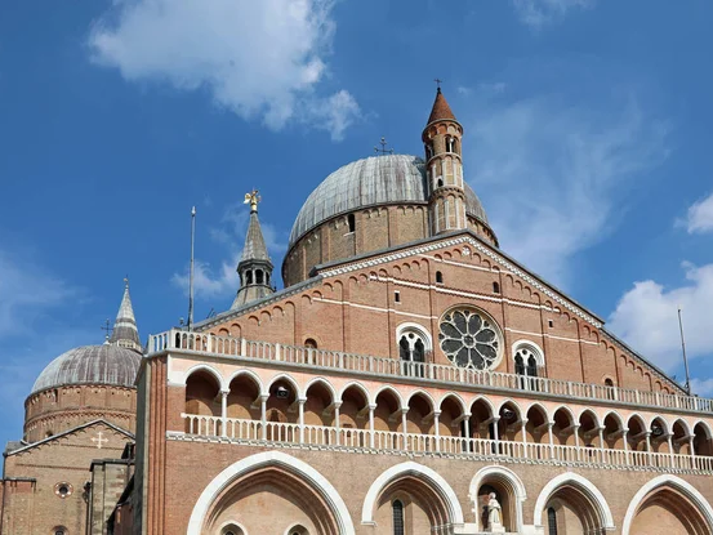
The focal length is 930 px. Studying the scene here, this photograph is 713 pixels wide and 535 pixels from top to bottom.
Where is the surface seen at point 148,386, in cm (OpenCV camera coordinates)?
(-667, 381, 2971)

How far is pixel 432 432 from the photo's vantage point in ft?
112

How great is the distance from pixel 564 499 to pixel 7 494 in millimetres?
28055

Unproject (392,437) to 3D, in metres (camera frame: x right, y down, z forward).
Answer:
(1.28, 6.02, 32.79)

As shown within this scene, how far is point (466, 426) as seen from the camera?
34296 mm

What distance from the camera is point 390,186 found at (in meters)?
47.9

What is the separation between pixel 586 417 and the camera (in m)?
37.6

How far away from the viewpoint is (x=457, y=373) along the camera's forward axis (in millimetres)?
35107

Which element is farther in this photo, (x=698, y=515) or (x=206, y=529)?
(x=698, y=515)

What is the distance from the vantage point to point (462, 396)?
3464cm

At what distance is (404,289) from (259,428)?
895cm

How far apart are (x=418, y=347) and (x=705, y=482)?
1354 centimetres

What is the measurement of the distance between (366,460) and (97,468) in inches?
663

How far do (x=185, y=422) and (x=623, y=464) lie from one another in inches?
703

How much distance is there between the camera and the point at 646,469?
37.1 metres

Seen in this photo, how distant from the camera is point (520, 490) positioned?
3418 centimetres

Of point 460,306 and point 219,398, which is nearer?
point 219,398

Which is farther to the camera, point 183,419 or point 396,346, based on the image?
point 396,346

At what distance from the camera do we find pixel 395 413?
3379cm

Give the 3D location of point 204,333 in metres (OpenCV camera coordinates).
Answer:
(-5.11, 2.21, 31.08)

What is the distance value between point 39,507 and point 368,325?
2352cm
